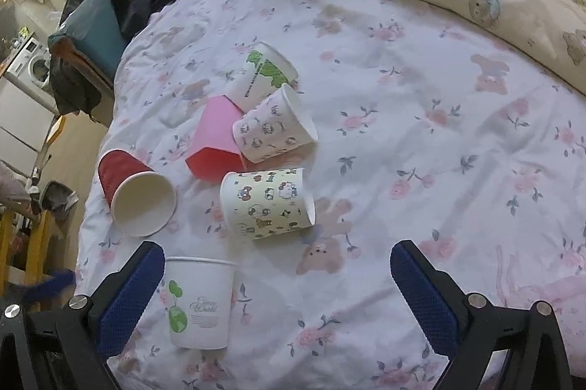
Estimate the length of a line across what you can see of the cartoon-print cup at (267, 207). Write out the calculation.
Real span ≈ 5.7 cm
Endpoints: (265, 171), (269, 236)
Span in pixels = √((269 − 265)² + (236 − 171)²) = 65 px
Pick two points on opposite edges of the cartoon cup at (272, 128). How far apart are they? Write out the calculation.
Real span ≈ 5.5 cm
Endpoints: (258, 105), (286, 151)
Span in pixels = √((286 − 258)² + (151 − 105)²) = 54 px
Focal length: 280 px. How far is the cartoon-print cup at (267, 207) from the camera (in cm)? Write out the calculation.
Depth = focal length × real span ÷ span in pixels = 280 × 5.7 ÷ 65 = 24.6 cm
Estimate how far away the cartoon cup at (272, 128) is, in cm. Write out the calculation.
Depth = focal length × real span ÷ span in pixels = 280 × 5.5 ÷ 54 = 28.5 cm
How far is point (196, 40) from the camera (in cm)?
52.3
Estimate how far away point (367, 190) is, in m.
0.25
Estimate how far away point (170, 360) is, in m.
0.22
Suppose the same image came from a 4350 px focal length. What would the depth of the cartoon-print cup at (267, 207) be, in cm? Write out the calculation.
Depth = focal length × real span ÷ span in pixels = 4350 × 5.7 ÷ 65 = 381.5 cm
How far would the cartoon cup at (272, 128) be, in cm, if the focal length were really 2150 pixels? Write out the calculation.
Depth = focal length × real span ÷ span in pixels = 2150 × 5.5 ÷ 54 = 219.0 cm
